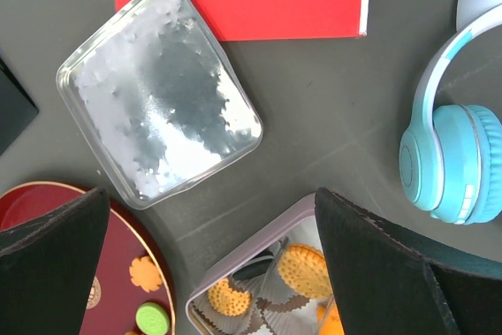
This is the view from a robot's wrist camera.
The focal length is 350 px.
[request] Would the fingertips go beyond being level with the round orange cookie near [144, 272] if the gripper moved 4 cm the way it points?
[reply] No
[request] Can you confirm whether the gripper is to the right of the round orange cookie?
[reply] Yes
